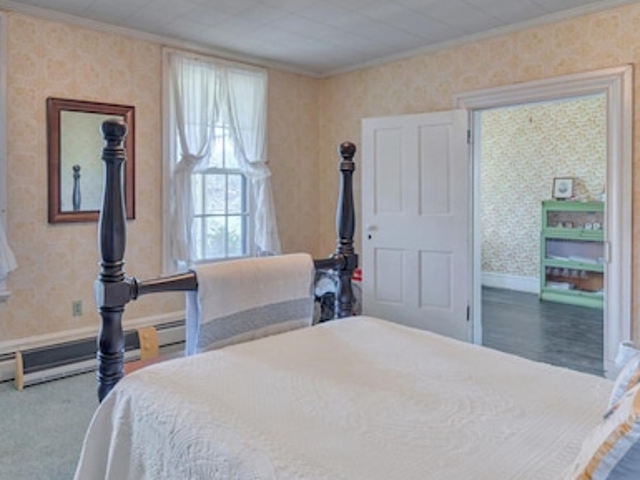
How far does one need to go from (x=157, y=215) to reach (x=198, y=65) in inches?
52.0

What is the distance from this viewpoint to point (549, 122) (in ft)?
21.8

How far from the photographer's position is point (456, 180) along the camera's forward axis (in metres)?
3.99

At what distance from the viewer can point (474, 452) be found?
1210mm

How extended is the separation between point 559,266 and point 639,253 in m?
3.23

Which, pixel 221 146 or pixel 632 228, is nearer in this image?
pixel 632 228

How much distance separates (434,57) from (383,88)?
1.80ft

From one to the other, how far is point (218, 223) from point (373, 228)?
1.38 metres

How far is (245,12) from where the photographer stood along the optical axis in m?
3.18

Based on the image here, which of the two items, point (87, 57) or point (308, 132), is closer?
point (87, 57)

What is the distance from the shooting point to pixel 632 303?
3.46 m

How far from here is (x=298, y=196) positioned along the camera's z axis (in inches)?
194

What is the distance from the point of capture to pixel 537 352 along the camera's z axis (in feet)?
14.3

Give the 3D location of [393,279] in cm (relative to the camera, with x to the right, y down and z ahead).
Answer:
(60, 33, 437)

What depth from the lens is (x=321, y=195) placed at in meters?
5.15

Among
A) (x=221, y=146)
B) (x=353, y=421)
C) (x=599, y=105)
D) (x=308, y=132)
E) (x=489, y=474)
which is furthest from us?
(x=599, y=105)

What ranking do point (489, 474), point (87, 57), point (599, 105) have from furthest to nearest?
point (599, 105) > point (87, 57) > point (489, 474)

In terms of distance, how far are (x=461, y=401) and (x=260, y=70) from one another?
144 inches

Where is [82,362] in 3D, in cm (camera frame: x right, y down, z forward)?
(-168, 86, 325)

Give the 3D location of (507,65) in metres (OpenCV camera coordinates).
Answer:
(1.39, -1.34, 3.80)

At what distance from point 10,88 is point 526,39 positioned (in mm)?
3684

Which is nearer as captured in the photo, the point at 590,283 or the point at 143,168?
the point at 143,168

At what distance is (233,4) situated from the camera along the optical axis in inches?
119
